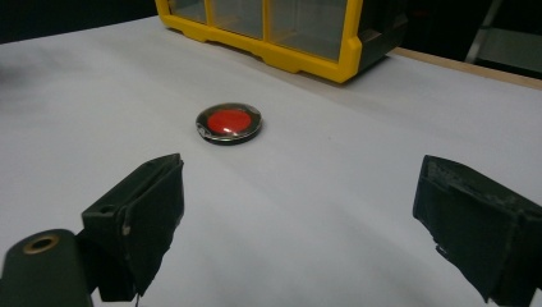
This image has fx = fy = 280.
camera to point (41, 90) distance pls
32.5 centimeters

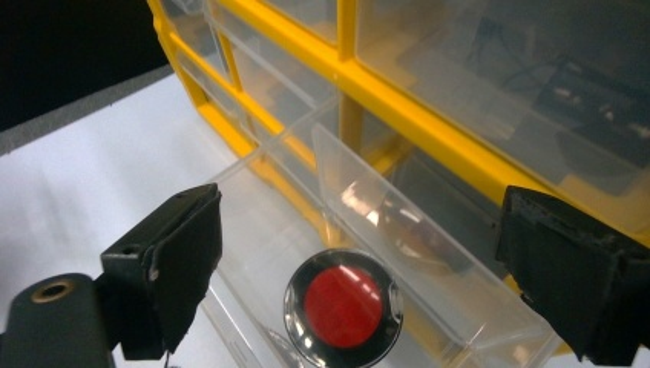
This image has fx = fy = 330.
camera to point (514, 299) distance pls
9.7 centimeters

